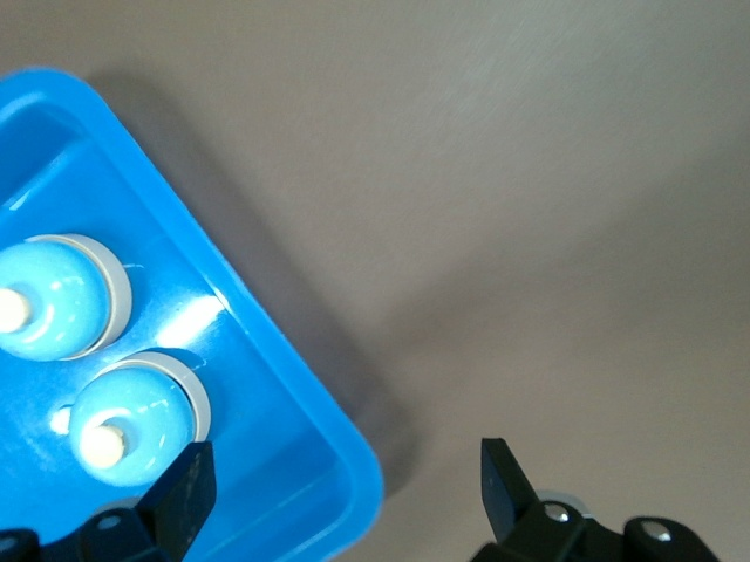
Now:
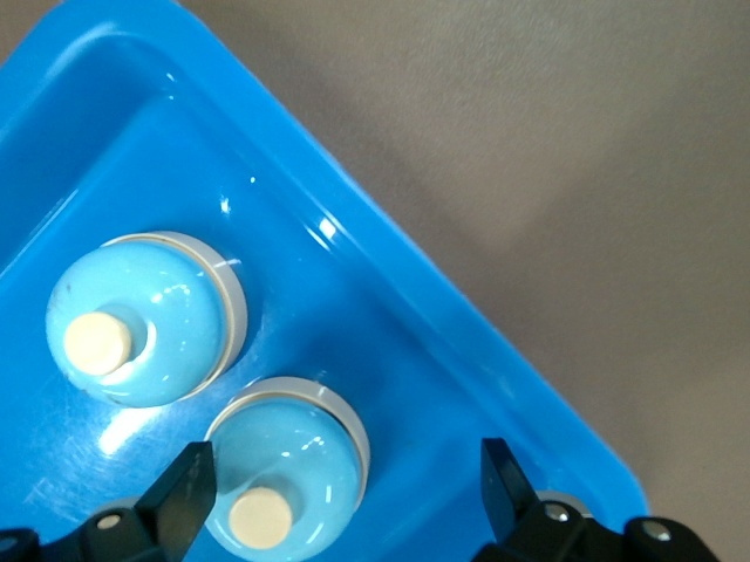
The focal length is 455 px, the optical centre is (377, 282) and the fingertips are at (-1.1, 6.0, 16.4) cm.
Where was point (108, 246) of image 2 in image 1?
[31, 242]
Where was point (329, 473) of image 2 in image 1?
[166, 426]
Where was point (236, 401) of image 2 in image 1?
[114, 365]
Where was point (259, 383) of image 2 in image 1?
[136, 354]
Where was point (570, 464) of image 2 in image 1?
[343, 456]
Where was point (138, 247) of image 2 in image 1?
[52, 246]
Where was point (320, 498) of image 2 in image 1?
[155, 441]
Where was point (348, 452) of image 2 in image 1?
[187, 414]
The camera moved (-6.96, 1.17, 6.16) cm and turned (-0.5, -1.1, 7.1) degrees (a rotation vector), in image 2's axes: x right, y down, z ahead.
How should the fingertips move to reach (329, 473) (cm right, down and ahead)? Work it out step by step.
Same point in image 1: (166, 426)
Lens distortion: small
Without the rotation = (166, 426) rotated by (0.5, 1.1, -7.1) degrees = (196, 445)
Shift in x = 196 − 329 = -133 px
Pixels from centre = 196 − 377 = -181 px
Depth = (focal length × move right − pixels from centre × move ahead) ÷ shift = (455 × (-6.96) − (-181) × 6.16) ÷ (-133) = (-3166.8 − (-1114.96)) ÷ (-133) = -2051.84 ÷ (-133) = 15.4 cm
Right of the camera = (x − centre x) × depth ÷ focal length = (329 − 377) × 15.4 ÷ 455 = -1.6 cm
Down from the camera = (y − centre y) × depth ÷ focal length = (473 − 282) × 15.4 ÷ 455 = 6.5 cm
Offset = (right, down, depth) − fingertips = (-1.6, 6.5, 15.4) − (-1.1, 6.0, 16.4) = (-0.5, 0.5, -1.0) cm
Is that point where the fingertips would close? yes
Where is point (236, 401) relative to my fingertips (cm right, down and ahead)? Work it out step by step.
Same point in image 1: (114, 365)
Lens distortion: small
Without the rotation = (114, 365) rotated by (0.5, 1.1, -7.1) degrees = (138, 391)
Shift in x = 138 − 236 = -98 px
Pixels from centre = 138 − 377 = -239 px
Depth = (focal length × move right − pixels from centre × move ahead) ÷ shift = (455 × (-6.96) − (-239) × 6.16) ÷ (-98) = (-3166.8 − (-1472.24)) ÷ (-98) = -1694.56 ÷ (-98) = 17.3 cm
Right of the camera = (x − centre x) × depth ÷ focal length = (236 − 377) × 17.3 ÷ 455 = -5.4 cm
Down from the camera = (y − centre y) × depth ÷ focal length = (401 − 282) × 17.3 ÷ 455 = 4.5 cm
Offset = (right, down, depth) − fingertips = (-5.4, 4.5, 17.3) − (-1.1, 6.0, 16.4) = (-4.3, -1.5, 0.9) cm
Is that point where the fingertips would close? maybe
